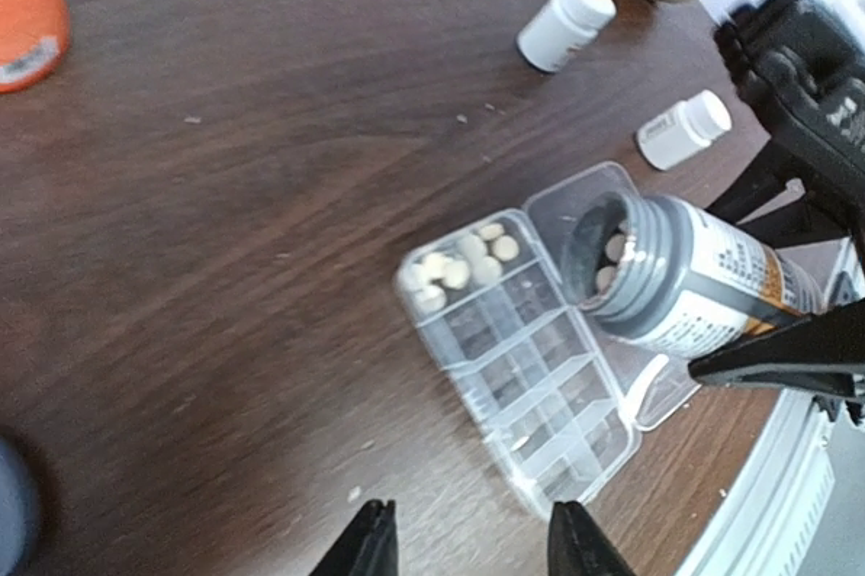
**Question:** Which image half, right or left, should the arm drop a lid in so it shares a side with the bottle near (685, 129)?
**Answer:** right

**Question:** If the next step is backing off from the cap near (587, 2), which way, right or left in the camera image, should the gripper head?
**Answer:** left

